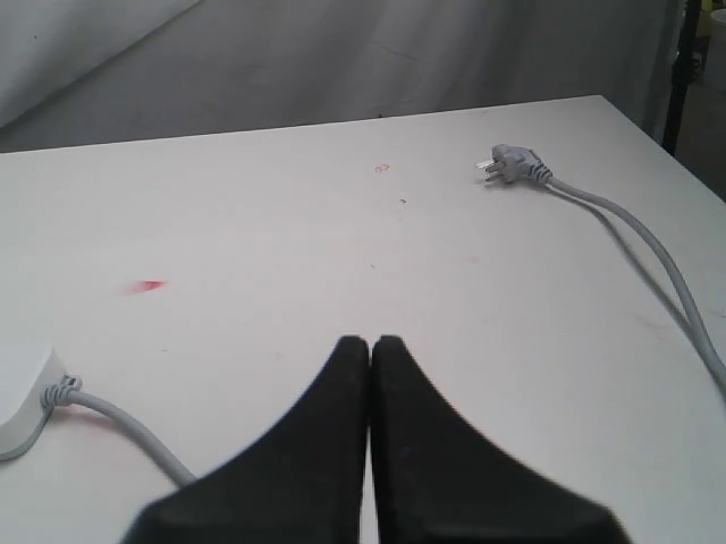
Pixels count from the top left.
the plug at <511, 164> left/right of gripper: right
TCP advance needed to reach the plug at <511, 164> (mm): 399
